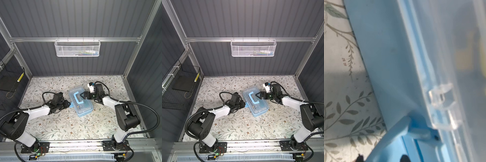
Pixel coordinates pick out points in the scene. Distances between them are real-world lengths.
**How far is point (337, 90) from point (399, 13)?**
The distance from point (337, 90) to point (399, 13) is 3.2 in.

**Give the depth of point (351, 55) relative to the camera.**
The camera is separated from point (351, 55) by 5.4 in.

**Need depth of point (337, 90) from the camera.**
Point (337, 90) has a depth from the camera of 5.1 in.

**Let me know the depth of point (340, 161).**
Relative to the camera, point (340, 161) sits at a depth of 5.1 in.

